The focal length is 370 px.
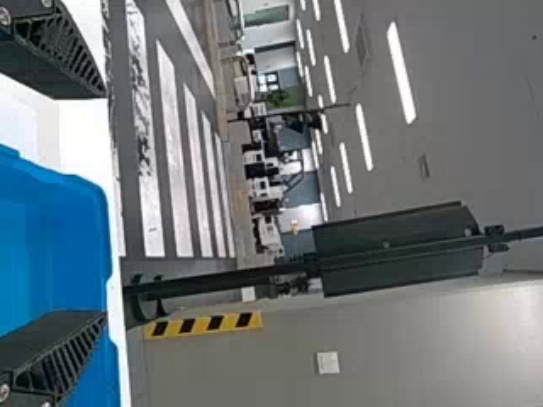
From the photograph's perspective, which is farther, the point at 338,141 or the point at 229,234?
the point at 338,141

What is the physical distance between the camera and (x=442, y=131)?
383.1cm

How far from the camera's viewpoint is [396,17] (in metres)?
4.474

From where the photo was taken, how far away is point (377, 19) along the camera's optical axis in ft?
16.566

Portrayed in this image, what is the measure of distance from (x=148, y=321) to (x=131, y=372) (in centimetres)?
38.4

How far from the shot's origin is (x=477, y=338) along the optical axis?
2.251 meters

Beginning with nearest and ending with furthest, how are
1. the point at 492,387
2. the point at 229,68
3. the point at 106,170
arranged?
the point at 106,170 < the point at 492,387 < the point at 229,68

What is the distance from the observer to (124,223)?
2359 mm

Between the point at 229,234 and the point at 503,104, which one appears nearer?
the point at 503,104

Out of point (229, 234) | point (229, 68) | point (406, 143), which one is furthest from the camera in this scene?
point (229, 68)

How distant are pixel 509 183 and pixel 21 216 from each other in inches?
125.56

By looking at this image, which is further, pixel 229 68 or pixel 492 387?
pixel 229 68

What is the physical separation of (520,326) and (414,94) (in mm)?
2902

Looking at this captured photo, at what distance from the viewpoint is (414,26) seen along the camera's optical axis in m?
4.028

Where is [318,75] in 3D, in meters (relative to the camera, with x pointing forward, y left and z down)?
(7.142, -0.879, -2.461)

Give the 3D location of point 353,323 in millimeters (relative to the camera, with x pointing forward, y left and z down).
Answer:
(2310, -500, 736)

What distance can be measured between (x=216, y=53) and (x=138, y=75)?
4462mm

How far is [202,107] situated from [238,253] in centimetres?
290.0

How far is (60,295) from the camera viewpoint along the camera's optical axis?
433 mm

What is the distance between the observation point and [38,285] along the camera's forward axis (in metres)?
0.419

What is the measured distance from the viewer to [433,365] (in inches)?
88.31

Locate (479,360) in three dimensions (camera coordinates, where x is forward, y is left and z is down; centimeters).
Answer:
(223.2, -120.0, 91.3)

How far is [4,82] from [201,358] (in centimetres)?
223.9
